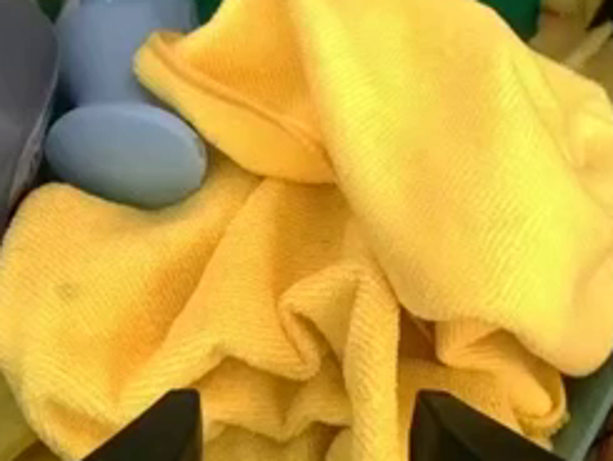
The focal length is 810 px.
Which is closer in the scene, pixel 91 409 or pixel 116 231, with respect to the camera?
pixel 91 409

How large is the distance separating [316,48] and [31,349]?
0.12 m

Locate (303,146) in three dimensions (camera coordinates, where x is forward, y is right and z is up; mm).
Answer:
(268, -2, 27)

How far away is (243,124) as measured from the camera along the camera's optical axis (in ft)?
0.89

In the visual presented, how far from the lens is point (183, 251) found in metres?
0.25

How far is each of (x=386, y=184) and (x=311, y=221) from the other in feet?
0.10

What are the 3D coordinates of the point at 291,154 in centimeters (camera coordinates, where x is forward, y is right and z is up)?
(26.9, -0.6, 2.5)

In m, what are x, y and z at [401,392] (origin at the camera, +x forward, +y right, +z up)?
(0.241, 0.027, -0.048)

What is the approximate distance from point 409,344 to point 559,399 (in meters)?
0.05

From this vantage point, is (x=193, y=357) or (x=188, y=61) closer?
(x=193, y=357)

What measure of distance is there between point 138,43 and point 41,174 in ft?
0.21

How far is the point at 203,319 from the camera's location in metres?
0.23

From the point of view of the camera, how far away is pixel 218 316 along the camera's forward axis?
230 mm

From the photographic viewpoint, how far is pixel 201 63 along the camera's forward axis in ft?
0.90

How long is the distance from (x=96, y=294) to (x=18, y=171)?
5.2cm

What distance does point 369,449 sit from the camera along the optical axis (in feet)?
0.69

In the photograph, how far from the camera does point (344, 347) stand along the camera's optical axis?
234 millimetres

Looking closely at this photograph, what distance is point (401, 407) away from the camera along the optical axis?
23.7 cm

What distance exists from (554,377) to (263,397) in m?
0.10

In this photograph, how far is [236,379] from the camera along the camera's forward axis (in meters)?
0.23

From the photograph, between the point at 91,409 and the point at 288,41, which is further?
the point at 288,41
